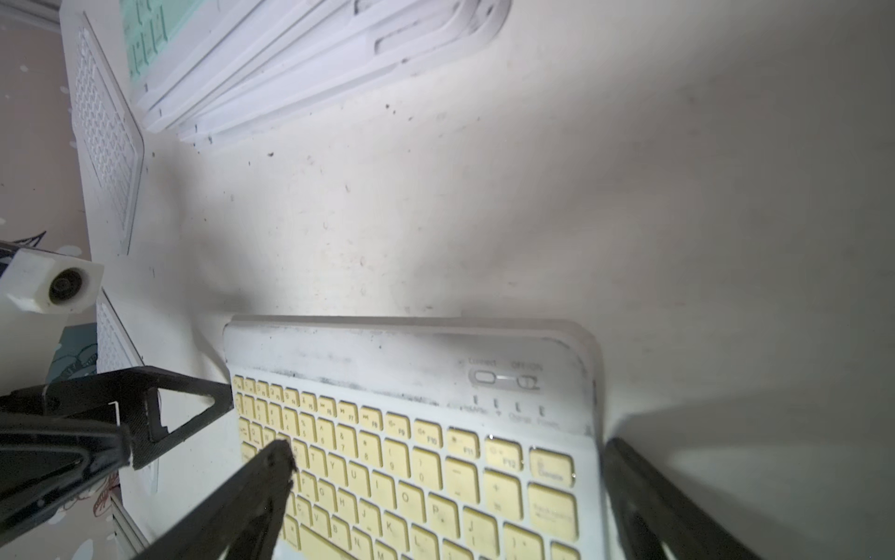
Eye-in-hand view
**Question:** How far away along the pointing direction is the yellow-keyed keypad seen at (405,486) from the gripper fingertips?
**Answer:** 2.1 centimetres

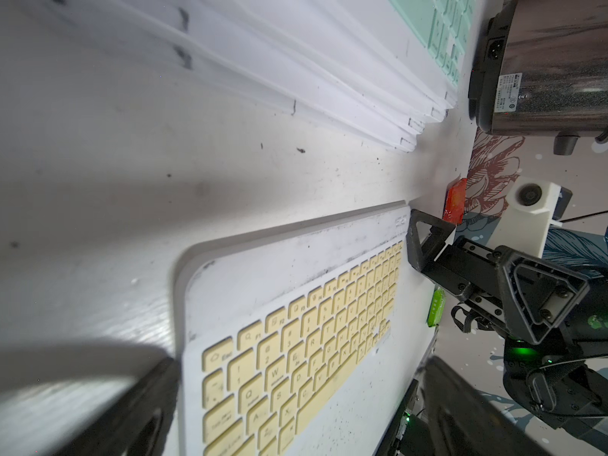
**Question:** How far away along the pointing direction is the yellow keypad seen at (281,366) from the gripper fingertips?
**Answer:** 3.0 centimetres

